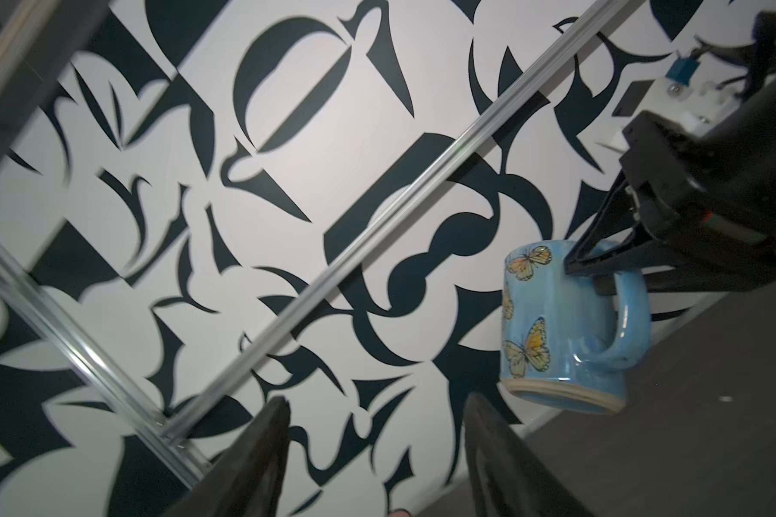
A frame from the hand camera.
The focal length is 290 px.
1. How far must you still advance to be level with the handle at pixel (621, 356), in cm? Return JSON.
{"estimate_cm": 6.7}
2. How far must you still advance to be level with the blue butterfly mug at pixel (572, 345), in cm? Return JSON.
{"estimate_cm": 8.8}
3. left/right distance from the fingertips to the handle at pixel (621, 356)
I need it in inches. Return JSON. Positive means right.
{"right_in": 5.9}
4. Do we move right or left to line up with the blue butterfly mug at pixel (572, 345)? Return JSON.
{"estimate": "right"}
